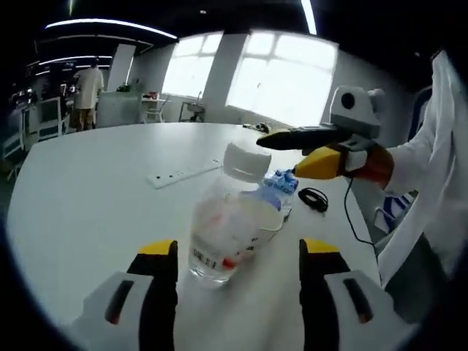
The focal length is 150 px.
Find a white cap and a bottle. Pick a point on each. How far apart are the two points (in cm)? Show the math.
White cap: at (246, 166), depth: about 9.8 cm
Bottle: at (224, 221), depth: about 10.7 cm
Gap in the image plane: about 4.2 cm
Depth gap = 10.7 - 9.8 = 0.9 cm
Distance = sqrt(gap in the image plane^2 + depth gap^2) = sqrt(4.2^2 + 0.9^2) = 4.3 cm
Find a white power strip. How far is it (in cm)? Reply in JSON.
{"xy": [163, 179], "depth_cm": 33.9}
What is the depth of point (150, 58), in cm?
356.7
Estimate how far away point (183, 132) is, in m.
0.761
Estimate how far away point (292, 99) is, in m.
2.201
